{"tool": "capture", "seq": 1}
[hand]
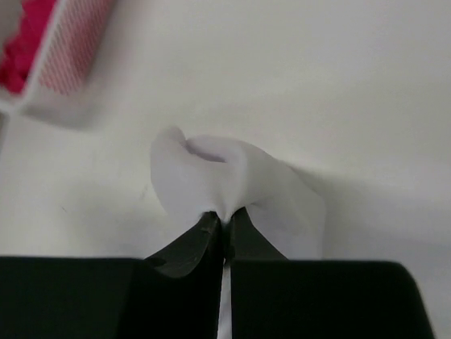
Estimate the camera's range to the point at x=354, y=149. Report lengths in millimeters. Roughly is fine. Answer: The point at x=354, y=149 sits about 351 millimeters away.
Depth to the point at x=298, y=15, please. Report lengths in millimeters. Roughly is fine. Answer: Its depth is about 397 millimeters.
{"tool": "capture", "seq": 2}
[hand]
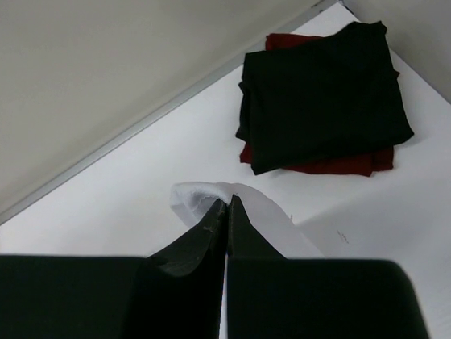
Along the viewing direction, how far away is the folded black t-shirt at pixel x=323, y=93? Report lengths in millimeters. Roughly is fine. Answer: Its depth is about 435 millimeters.
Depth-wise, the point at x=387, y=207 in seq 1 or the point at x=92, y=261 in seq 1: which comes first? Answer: I'd say the point at x=92, y=261 in seq 1.
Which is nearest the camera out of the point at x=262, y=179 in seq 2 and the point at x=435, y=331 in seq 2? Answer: The nearer one is the point at x=435, y=331 in seq 2.
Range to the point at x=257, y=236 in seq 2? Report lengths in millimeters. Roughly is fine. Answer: Around 97 millimeters.
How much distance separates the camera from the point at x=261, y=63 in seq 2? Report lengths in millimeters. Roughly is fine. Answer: The depth is 470 millimeters.
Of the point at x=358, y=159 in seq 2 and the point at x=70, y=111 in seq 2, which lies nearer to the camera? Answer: Looks like the point at x=358, y=159 in seq 2.
